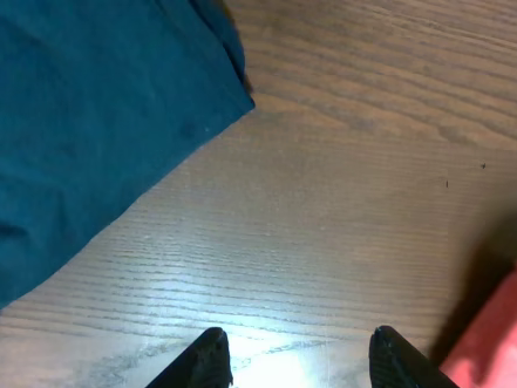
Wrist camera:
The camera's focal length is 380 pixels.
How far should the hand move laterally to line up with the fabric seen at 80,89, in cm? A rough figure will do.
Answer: left by 12cm
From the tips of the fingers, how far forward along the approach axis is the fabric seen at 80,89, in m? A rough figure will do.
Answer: 0.14m
